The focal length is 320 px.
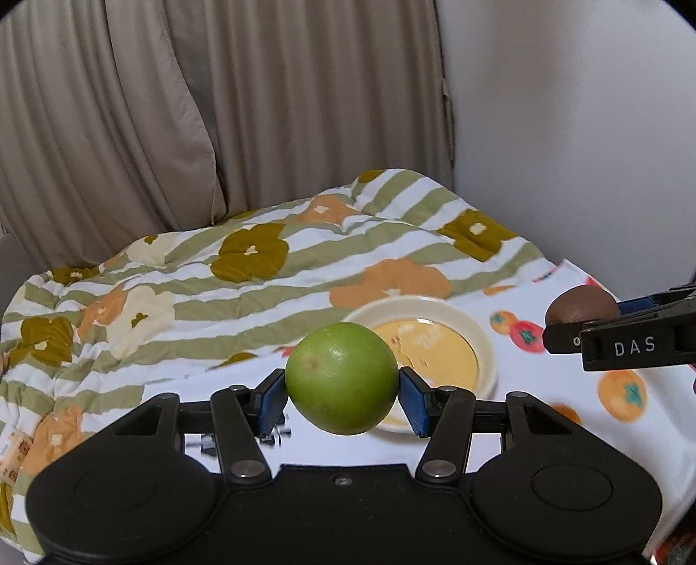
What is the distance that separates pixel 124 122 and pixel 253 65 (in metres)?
0.537

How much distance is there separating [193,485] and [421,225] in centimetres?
106.5

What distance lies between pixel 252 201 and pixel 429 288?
886 millimetres

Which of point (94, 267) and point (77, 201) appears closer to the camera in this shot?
point (77, 201)

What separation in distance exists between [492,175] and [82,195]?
5.679 feet

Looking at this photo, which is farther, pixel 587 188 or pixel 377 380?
pixel 587 188

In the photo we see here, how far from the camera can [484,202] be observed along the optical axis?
4.113ft

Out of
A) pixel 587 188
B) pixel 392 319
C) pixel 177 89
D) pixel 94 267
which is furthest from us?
pixel 94 267

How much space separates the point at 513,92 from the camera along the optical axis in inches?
32.73

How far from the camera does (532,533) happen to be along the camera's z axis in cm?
3.7

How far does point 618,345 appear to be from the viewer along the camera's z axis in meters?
0.102

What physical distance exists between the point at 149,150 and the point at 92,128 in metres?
0.297

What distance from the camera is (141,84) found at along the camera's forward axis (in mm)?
784

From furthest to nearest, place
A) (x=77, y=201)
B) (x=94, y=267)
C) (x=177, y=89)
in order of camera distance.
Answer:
(x=94, y=267) → (x=77, y=201) → (x=177, y=89)

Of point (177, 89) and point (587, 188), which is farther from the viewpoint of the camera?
point (177, 89)

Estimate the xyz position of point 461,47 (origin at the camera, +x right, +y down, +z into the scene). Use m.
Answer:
(0.478, -1.025, 0.936)

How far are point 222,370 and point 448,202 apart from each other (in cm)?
91.4

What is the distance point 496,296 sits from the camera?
46.0 cm

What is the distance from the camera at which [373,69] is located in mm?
1086

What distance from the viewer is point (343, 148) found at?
50.19 inches

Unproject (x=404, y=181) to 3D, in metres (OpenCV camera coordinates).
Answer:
(0.221, -0.431, 1.090)

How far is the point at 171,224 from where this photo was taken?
1.175m

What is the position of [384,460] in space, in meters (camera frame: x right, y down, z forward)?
(0.041, 0.158, 0.295)
